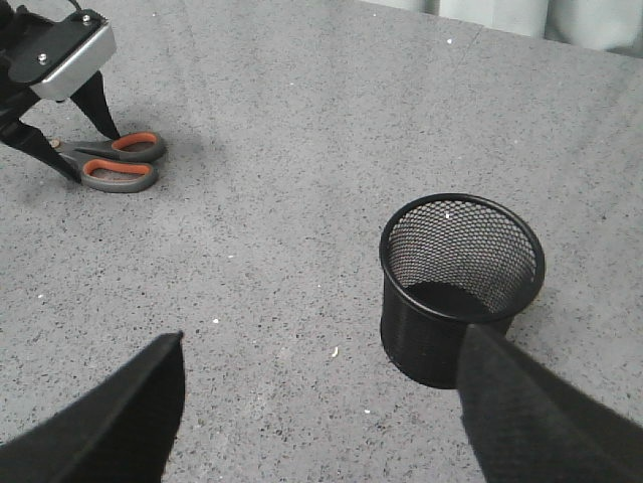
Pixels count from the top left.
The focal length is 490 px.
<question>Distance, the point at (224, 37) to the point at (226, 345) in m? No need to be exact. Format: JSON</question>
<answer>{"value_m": 0.42}</answer>
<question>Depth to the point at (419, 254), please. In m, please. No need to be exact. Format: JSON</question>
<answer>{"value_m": 0.33}</answer>
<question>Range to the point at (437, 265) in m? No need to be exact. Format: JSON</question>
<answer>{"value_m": 0.34}</answer>
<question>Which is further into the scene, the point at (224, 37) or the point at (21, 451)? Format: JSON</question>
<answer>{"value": "point at (224, 37)"}</answer>
